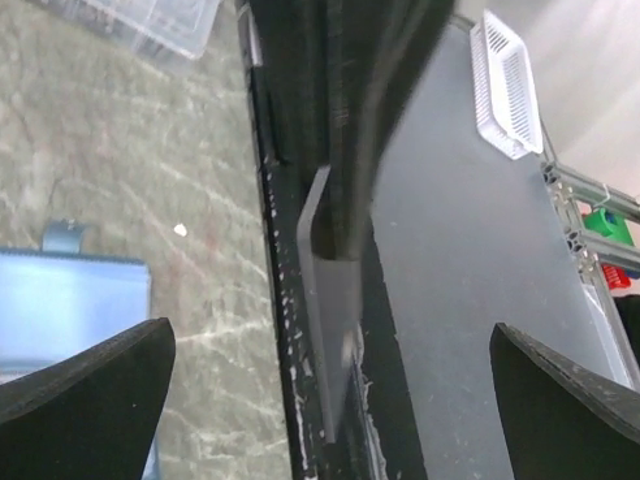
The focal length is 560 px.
estimated depth of pixel [561, 449]: 94mm.
camera proximity pixel [402, 152] vs pixel [115, 419]: Pixel [115, 419].
pixel [410, 145] vs pixel [524, 172] nearer: Pixel [410, 145].
pixel [599, 260] depth (from camera): 828mm.
camera depth of pixel [513, 173]: 802mm.
